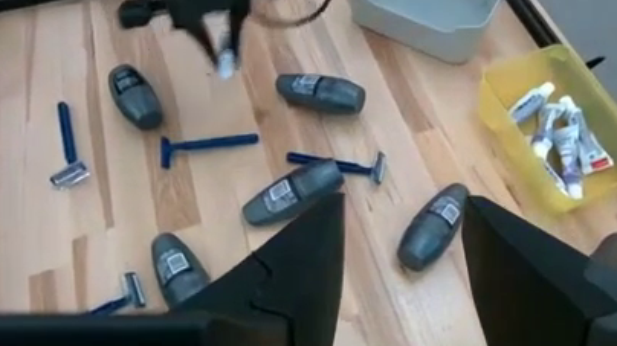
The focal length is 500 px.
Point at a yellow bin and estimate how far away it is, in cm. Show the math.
Location: (515, 75)
Edges: (511, 167), (605, 91)
Span in pixels = √((605 − 511)² + (167 − 91)²) = 121 px
Physical span ≈ 14.6 cm
Distance from the camera = focal length × physical span ÷ span in pixels = 500 × 14.6 ÷ 121 = 60.3 cm
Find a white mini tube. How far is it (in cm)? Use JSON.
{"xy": [565, 134], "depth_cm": 59.3}
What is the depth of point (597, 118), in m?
0.601
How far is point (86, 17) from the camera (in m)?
0.699
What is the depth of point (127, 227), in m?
0.538
